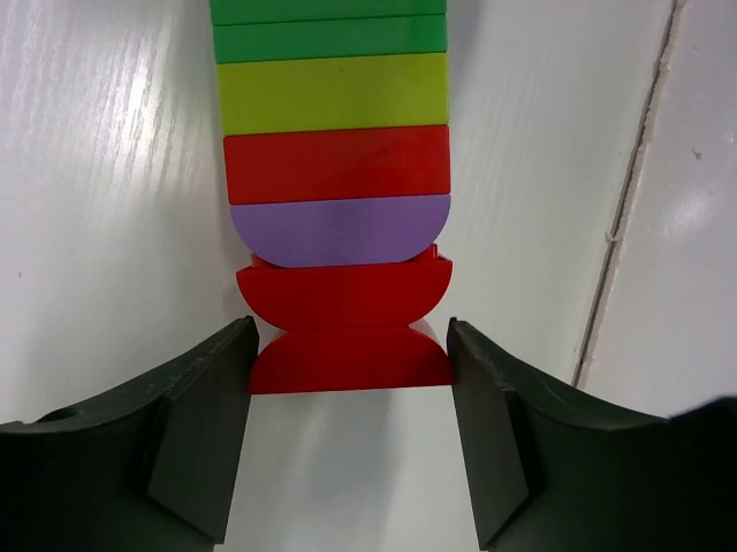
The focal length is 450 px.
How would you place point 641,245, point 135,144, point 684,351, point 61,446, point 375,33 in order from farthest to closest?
point 684,351 → point 641,245 → point 135,144 → point 375,33 → point 61,446

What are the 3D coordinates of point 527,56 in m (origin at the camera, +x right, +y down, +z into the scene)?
(0.071, -0.101, 0.206)

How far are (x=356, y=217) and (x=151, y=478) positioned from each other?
81 mm

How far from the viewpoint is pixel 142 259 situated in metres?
0.151

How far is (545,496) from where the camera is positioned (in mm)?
67

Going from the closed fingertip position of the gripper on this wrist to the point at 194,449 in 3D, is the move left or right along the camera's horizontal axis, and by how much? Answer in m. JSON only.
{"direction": "left", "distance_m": 0.031}

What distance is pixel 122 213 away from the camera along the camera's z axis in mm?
147

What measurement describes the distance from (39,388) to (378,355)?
0.359ft

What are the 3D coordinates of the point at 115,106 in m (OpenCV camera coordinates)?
(-0.082, -0.054, 0.143)

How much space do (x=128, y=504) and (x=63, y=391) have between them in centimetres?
9.9

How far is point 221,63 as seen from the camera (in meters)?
0.122

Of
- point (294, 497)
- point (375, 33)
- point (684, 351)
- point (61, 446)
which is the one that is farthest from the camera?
point (684, 351)

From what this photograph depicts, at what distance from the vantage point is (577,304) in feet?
0.780

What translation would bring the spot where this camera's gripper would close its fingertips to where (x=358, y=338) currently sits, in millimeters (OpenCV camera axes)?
(2, 0, -13)

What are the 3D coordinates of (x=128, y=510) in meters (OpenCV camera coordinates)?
(-0.039, 0.037, 0.070)

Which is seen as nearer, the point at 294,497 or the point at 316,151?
the point at 316,151

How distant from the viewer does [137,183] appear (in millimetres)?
148

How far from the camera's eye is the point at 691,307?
0.271 metres

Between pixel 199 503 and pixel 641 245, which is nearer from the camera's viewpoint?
pixel 199 503

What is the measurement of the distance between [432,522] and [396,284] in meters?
0.144

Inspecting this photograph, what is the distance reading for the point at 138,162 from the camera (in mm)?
147

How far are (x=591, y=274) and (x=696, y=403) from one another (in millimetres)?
129

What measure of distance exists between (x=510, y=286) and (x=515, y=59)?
105 mm

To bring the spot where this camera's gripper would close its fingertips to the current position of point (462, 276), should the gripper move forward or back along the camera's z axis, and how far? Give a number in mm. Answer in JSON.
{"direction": "forward", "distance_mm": 56}

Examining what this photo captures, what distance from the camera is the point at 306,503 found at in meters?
0.187

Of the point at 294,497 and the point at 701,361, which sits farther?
the point at 701,361

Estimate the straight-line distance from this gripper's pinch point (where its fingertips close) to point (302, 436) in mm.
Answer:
61
